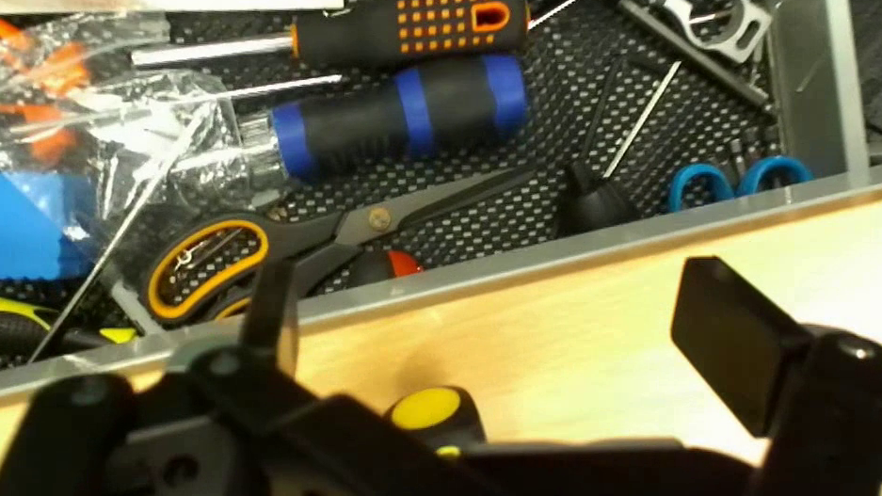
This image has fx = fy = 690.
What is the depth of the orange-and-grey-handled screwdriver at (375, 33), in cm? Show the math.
Real size ~ 18.6 cm
Edges: (133, 64), (527, 14)
Size in pixels = sqrt((527 - 133)**2 + (64 - 14)**2) = 397 px
Depth = focal length * real size / size in pixels = 690 * 18.6 / 397 = 32.3 cm
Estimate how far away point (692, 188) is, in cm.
35.2
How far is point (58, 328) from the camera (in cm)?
32.7
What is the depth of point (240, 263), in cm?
33.4
